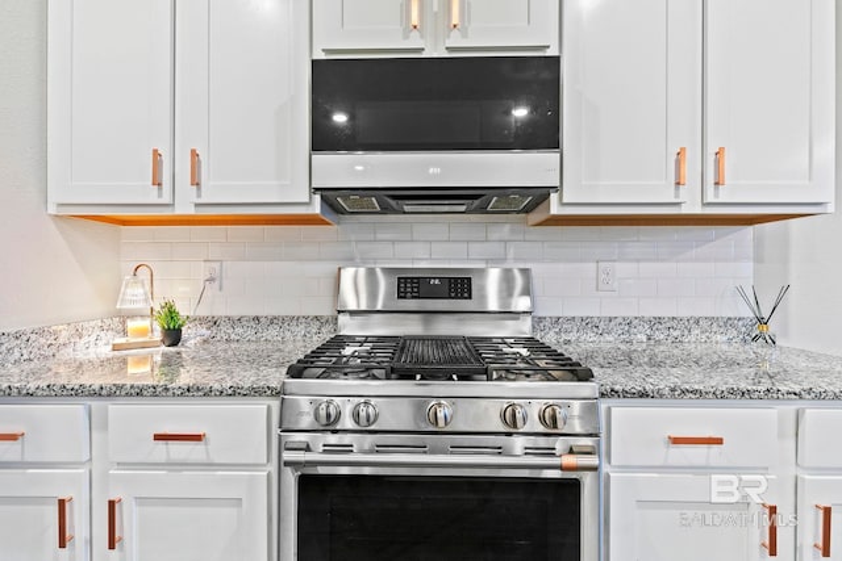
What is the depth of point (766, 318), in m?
1.897
